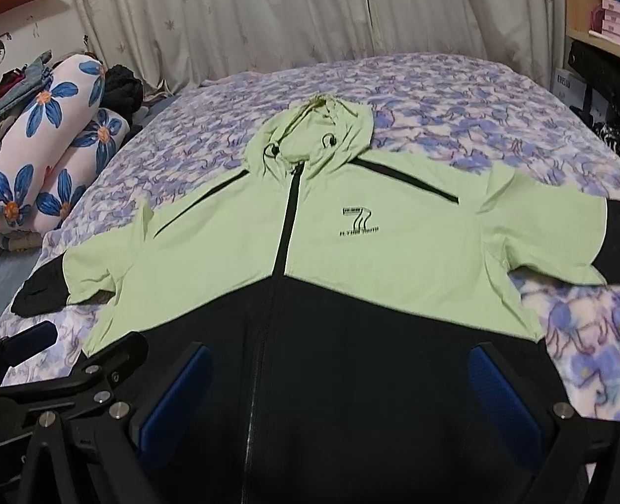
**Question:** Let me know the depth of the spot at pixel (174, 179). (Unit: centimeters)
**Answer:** The camera is 64cm from the spot at pixel (174, 179).

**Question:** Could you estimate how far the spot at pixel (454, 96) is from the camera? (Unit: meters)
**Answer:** Estimated at 0.65m.

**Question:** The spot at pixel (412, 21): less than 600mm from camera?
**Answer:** no

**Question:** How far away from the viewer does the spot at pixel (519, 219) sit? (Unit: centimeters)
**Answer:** Somewhere near 32cm.

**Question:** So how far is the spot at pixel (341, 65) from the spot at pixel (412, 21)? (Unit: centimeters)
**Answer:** 41cm

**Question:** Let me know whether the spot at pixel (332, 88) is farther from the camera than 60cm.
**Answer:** yes

